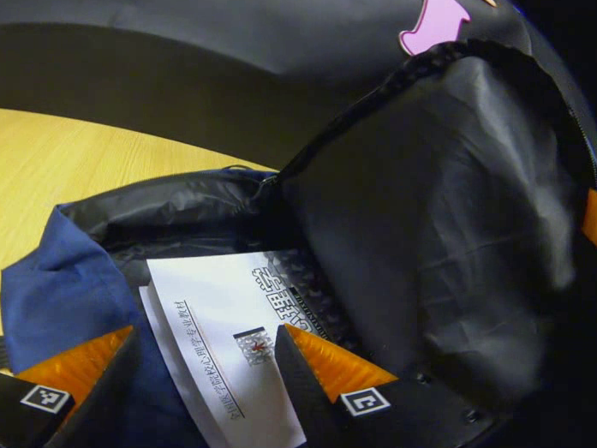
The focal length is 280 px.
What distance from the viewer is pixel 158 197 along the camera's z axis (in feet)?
0.53

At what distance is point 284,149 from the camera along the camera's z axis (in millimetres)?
469

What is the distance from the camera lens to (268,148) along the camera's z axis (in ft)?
1.50

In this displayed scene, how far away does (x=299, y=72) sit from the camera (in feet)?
1.15

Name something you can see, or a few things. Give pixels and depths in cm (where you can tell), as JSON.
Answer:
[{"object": "white book", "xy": [211, 289]}, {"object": "wooden table", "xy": [6, 169], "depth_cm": 15.2}, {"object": "blue schoolbag", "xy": [66, 289], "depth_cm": 10.8}]

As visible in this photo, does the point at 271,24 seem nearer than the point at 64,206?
No

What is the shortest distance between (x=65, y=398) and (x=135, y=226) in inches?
5.22

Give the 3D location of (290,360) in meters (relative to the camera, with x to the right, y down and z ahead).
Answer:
(0.001, 0.074, 0.118)

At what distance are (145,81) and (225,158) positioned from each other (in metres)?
0.20

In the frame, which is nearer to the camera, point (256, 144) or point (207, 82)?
point (207, 82)

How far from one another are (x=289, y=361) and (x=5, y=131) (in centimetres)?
43.4

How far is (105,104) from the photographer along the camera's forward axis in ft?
0.95

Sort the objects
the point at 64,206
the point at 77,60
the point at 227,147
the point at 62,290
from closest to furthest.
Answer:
1. the point at 62,290
2. the point at 64,206
3. the point at 77,60
4. the point at 227,147

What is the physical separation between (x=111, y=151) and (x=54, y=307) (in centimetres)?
27.3

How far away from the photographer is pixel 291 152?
47.8 cm

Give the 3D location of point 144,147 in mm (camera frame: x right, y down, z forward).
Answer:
(-215, -129, 330)

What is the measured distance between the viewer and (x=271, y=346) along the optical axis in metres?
0.14

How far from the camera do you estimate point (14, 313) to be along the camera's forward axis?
75mm
